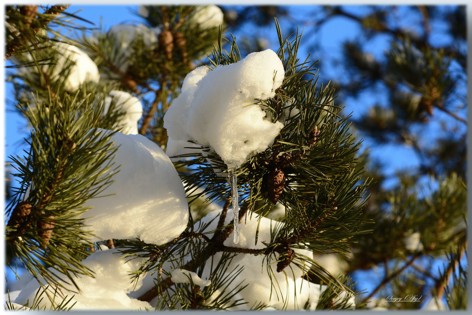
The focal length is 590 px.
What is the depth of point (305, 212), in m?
0.683
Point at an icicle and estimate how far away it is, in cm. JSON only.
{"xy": [234, 202], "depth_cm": 62.8}
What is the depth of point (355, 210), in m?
0.687
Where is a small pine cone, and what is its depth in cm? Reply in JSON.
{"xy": [275, 184], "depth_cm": 64.5}
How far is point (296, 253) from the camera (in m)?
0.713
